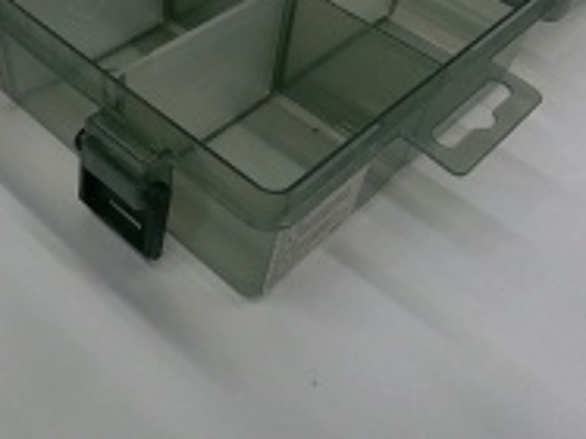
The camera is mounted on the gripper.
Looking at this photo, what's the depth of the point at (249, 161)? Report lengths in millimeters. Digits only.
196
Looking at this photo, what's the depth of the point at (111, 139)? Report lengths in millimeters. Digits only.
148
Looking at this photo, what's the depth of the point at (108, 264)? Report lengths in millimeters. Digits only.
166
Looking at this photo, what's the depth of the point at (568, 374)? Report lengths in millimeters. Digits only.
170
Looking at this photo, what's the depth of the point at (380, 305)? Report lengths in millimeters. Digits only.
173
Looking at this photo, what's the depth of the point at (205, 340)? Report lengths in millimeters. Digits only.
158
